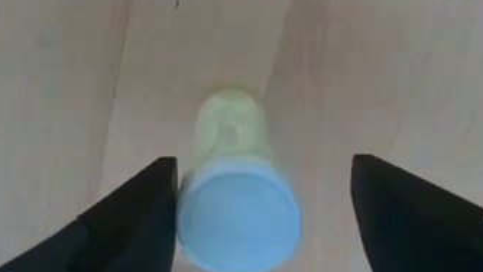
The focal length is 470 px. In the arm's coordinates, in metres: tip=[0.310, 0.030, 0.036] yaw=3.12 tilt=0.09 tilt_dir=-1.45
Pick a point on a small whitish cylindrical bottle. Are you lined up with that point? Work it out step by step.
Small whitish cylindrical bottle: pixel (239, 214)
Spot straight below the gripper: (268, 176)
Gap right in the picture ≈ -0.007 m
Gap up in the picture ≈ -0.002 m
Picture right, in the arm's axes = (cos(yaw), sin(yaw)) = (cos(3.12), sin(3.12)) = (-1.000, 0.022)
Picture up, in the arm's axes = (-sin(yaw), cos(yaw)) = (-0.022, -1.000)
Move = gap right × picture right + gap up × picture up = -0.007 × (-1.000, 0.022) + (-0.002) × (-0.022, -1.000) = (0.007, 0.002) m
Goal = tip + move = (0.310, 0.030) + (0.007, 0.002) = (0.317, 0.032) m
Length of the move = √(0.007² + 0.002²) = 0.007 m
Lined up (within 0.02 m)? 0.007 < 0.02, so yes
